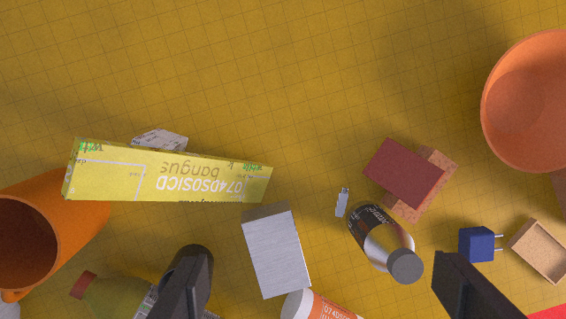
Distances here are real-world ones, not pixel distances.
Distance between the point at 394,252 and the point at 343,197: 11.7 cm
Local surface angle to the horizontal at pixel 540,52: 53 degrees
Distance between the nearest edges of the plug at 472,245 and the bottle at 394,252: 10.2 cm
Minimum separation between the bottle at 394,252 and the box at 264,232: 6.2 cm
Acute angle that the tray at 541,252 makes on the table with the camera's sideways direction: 40 degrees
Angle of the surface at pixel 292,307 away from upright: 0 degrees
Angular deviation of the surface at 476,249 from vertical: 90 degrees
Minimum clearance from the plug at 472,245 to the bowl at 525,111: 9.0 cm
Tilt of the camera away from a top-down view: 12 degrees
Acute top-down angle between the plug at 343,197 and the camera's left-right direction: 79 degrees
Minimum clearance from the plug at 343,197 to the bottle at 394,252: 0.4 cm
